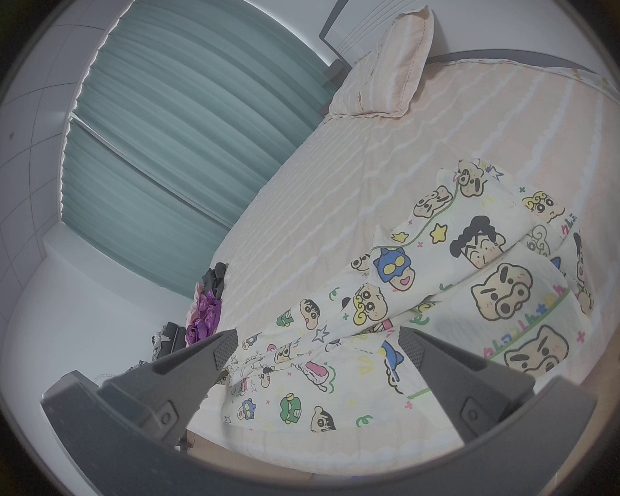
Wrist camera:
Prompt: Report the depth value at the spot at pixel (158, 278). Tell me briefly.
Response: I'd estimate 76.3 inches.

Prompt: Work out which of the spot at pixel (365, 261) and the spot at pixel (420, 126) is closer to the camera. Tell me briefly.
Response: The spot at pixel (365, 261), it seems.

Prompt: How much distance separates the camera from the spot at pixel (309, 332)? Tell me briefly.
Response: Depth: 9.6 inches.

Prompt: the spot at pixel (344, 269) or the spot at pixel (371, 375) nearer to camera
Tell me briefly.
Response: The spot at pixel (371, 375) sits closer.

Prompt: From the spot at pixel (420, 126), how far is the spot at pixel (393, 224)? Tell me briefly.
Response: Around 9.9 inches.

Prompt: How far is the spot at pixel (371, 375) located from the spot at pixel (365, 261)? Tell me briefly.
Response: 5.5 inches or so.

